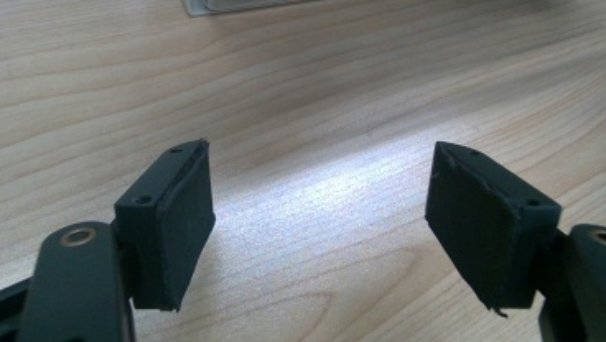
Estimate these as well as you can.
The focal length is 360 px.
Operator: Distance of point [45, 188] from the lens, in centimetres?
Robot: Roughly 12.2 centimetres
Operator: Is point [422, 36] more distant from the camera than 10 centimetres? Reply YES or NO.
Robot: YES
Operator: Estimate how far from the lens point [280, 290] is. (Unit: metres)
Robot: Roughly 0.121 metres
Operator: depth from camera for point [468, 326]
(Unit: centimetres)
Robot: Roughly 12.6 centimetres
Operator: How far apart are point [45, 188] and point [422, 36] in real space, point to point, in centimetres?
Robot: Roughly 19.2 centimetres
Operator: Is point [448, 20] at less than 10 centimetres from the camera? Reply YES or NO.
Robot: NO
